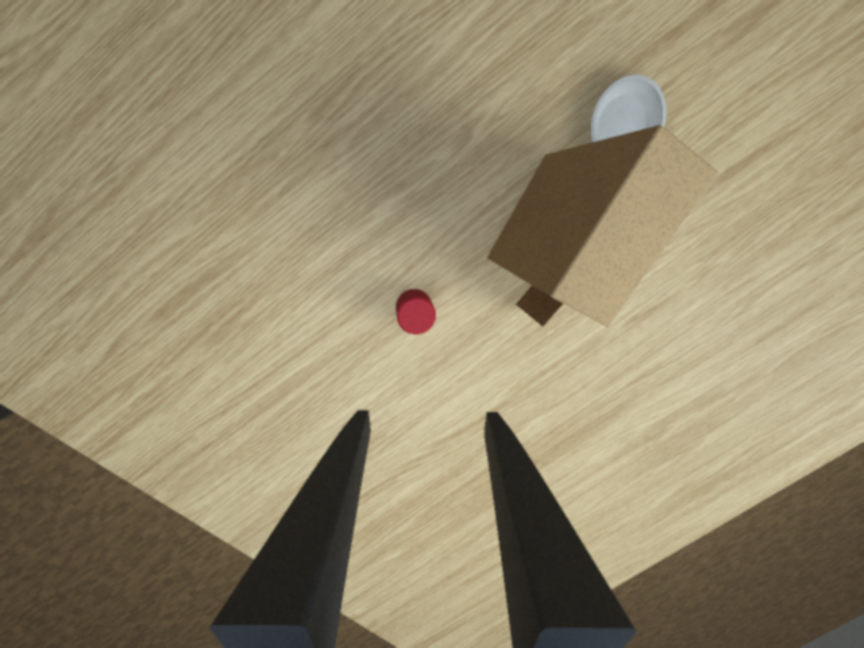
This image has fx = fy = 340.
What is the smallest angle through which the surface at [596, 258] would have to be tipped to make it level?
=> 0°.
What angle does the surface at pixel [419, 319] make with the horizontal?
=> 0°.
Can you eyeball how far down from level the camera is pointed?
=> 68°.
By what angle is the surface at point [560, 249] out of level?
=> 90°.
